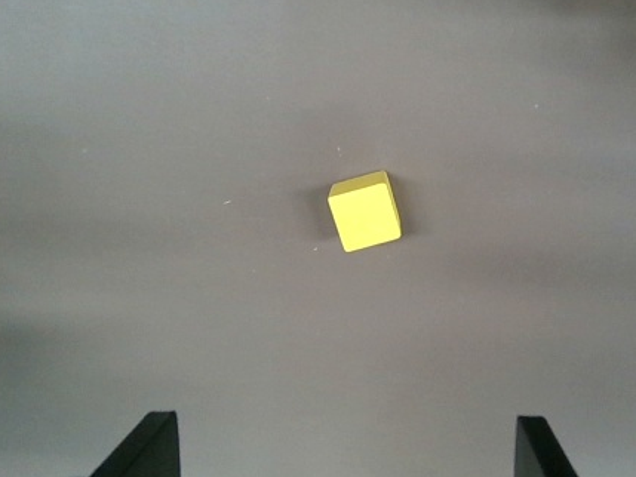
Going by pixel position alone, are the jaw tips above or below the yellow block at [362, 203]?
below

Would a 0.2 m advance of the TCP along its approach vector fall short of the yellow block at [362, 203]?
yes

